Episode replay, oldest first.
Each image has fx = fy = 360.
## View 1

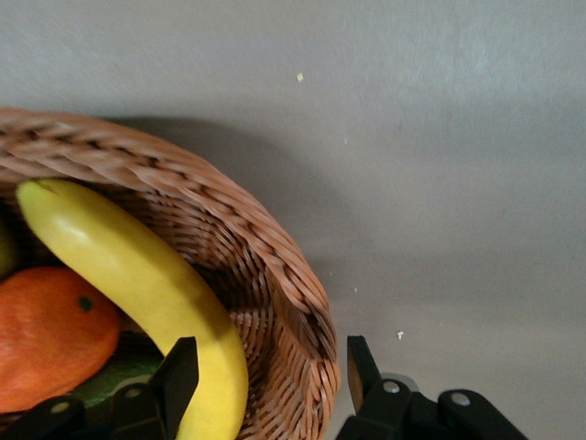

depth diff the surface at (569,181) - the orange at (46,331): 3 cm
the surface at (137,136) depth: 15 cm
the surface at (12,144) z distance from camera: 15 cm
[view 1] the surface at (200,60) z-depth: 19 cm
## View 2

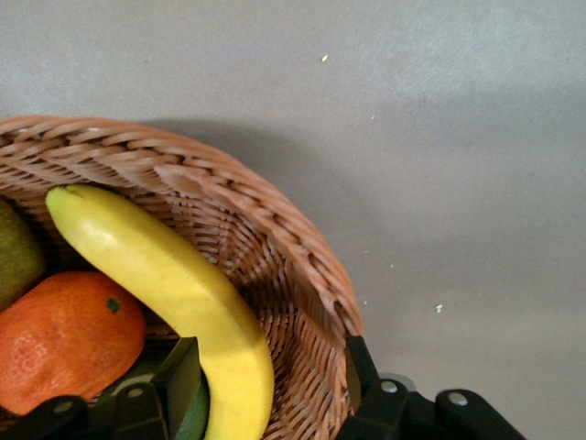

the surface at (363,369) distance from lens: 12 cm
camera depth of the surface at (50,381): 17 cm
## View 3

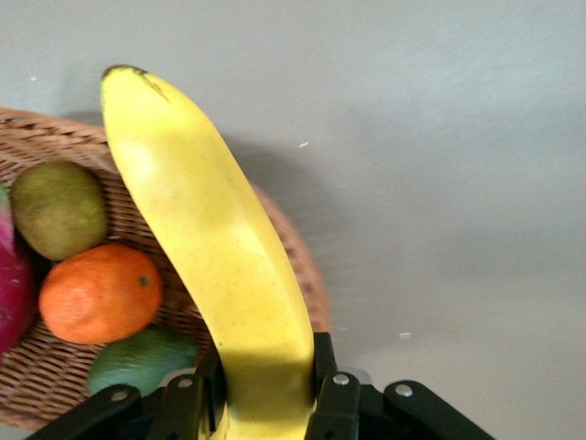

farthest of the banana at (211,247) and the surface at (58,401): The surface at (58,401)
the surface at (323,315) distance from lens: 23 cm
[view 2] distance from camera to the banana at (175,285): 18 cm
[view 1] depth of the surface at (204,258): 22 cm
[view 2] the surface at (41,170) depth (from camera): 17 cm
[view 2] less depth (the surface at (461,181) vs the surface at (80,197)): The surface at (80,197)
